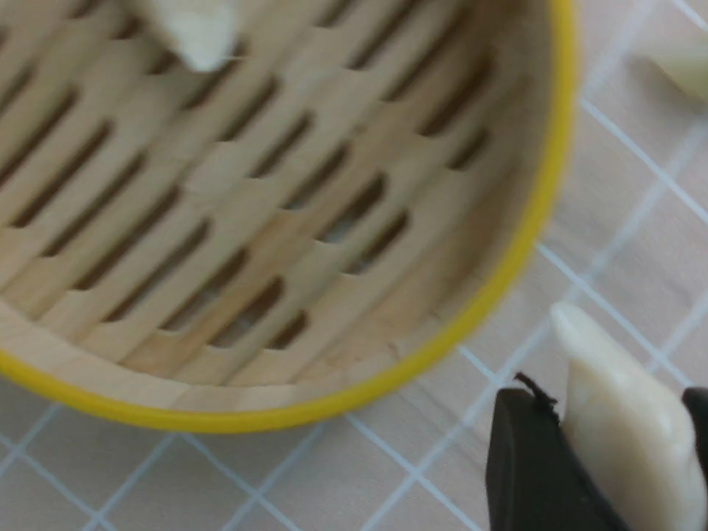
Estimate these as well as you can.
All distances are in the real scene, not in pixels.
range point 61,55 to point 664,421: 21 centimetres
distance from camera to point 75,182: 22 centimetres
the whitish dumpling at 630,436 depth: 11 centimetres
distance camera to point 116,39: 22 centimetres
point 683,500 depth: 11 centimetres
point 321,60 / the whitish dumpling at 630,436 distance: 16 centimetres
camera range to point 321,60: 23 centimetres
